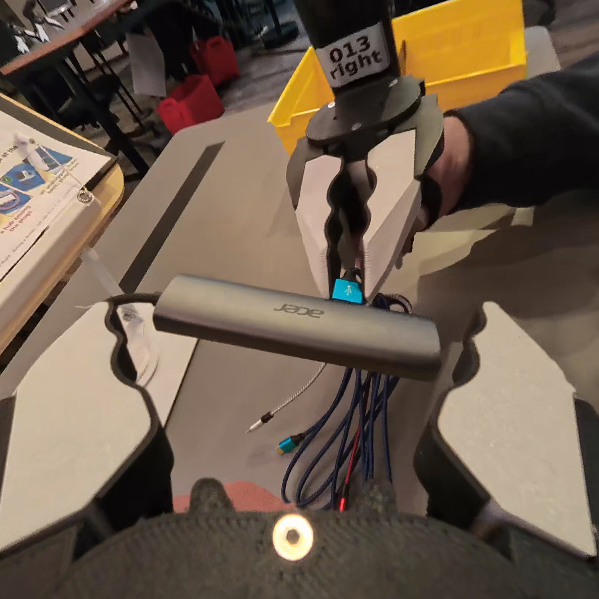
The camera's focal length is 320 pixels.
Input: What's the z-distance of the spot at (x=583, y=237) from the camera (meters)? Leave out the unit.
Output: 0.302
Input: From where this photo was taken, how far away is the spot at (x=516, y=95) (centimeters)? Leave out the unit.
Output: 25.8
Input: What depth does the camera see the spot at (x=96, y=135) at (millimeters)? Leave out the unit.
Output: 3655
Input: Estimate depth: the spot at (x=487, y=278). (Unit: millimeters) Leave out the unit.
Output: 309
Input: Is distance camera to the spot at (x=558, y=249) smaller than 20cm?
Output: No.
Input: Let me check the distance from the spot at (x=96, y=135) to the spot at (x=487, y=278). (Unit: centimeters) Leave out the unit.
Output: 450.5
